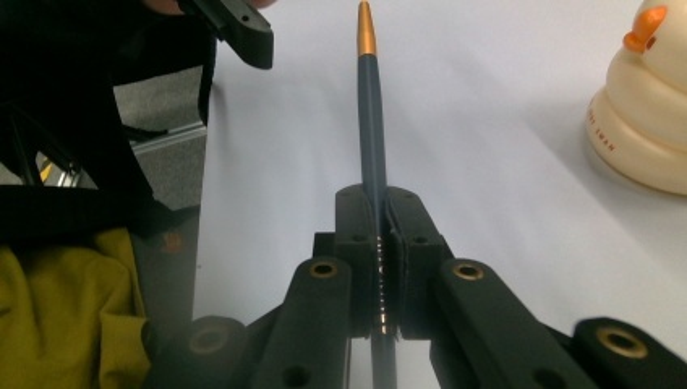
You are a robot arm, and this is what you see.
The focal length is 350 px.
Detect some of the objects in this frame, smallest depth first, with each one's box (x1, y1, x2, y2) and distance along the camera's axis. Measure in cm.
cream duck figurine: [587, 0, 687, 194]; 19.9 cm
yellow-green cloth: [0, 229, 149, 389]; 27.4 cm

